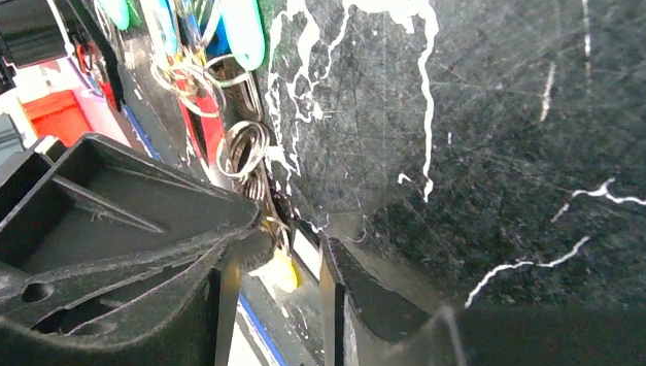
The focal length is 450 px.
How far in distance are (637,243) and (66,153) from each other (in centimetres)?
17.8

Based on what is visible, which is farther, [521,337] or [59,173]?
[59,173]

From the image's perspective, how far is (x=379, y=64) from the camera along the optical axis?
10.4 centimetres

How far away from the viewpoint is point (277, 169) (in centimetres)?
17.4

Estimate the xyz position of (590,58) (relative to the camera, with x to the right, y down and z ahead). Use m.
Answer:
(0.039, -0.018, 0.068)

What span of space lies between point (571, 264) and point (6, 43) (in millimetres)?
437

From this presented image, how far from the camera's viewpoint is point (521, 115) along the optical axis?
8.0 centimetres

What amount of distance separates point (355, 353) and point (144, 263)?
4.01 inches

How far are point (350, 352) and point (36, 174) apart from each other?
6.13 inches

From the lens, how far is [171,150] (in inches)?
12.25

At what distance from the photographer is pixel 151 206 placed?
6.46 inches

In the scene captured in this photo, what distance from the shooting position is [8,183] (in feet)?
0.538

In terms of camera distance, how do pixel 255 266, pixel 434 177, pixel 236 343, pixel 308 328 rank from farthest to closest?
pixel 236 343, pixel 308 328, pixel 255 266, pixel 434 177

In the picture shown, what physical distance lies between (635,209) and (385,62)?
5.6cm

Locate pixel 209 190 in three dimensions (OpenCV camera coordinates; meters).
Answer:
(-0.043, 0.003, 0.165)

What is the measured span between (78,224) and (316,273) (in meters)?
0.094

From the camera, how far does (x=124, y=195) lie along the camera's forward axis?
0.552 ft

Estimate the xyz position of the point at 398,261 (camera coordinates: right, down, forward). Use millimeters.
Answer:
(22, 23, 131)

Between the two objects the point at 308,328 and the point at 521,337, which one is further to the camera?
the point at 308,328

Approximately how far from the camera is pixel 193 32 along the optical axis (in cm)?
16.3

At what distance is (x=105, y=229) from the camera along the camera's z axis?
0.160 m

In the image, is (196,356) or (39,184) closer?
(196,356)

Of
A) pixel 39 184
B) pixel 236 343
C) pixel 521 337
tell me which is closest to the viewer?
pixel 521 337
